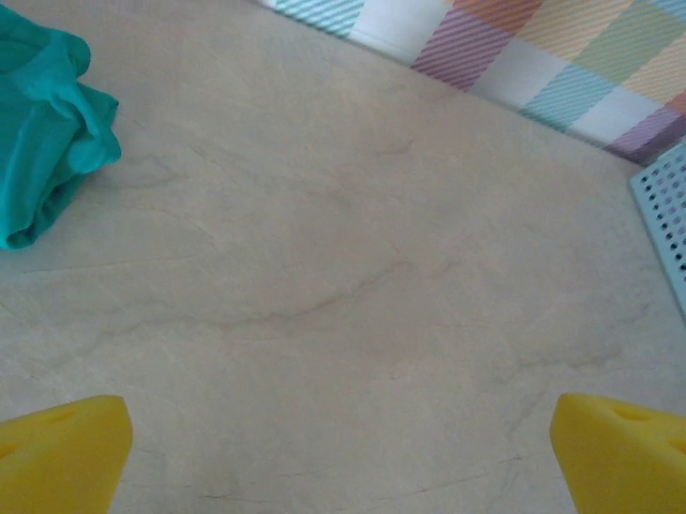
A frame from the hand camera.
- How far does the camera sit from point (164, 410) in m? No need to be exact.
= 0.26
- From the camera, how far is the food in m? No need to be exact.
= No food in this image.
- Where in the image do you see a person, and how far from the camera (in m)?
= Not in the image.
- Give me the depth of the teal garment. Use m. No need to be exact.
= 0.25
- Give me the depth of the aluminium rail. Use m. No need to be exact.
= Not visible.
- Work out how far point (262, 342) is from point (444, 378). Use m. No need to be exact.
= 0.15
